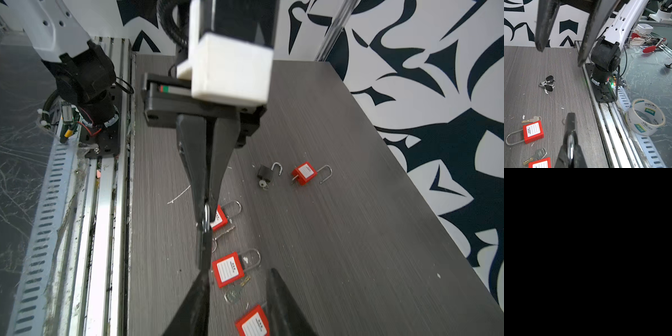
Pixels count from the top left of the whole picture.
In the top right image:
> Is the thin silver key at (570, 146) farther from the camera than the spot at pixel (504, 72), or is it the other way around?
spot at pixel (504, 72)
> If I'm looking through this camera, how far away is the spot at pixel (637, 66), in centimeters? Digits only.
59.9
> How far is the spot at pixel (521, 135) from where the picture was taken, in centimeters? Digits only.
27.2
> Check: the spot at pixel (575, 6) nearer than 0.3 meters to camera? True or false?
True.
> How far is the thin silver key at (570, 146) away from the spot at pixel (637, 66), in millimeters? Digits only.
582
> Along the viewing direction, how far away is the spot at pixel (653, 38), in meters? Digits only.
0.816
